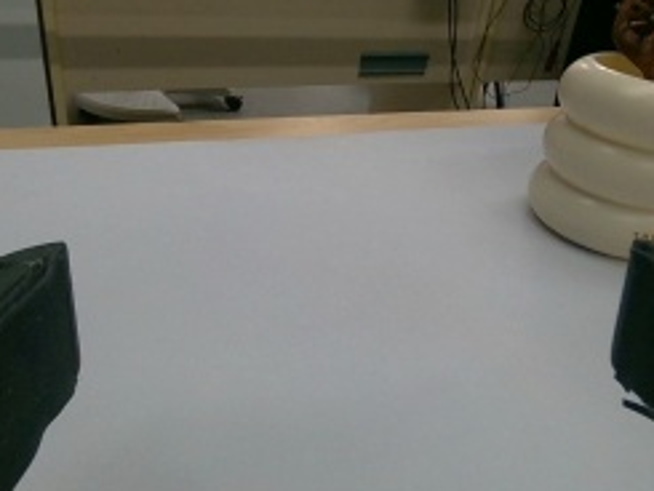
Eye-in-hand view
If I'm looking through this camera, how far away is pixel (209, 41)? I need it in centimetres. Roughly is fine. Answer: 141cm
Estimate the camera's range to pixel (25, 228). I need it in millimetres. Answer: 304mm
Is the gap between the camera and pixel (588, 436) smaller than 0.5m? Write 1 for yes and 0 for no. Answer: 1
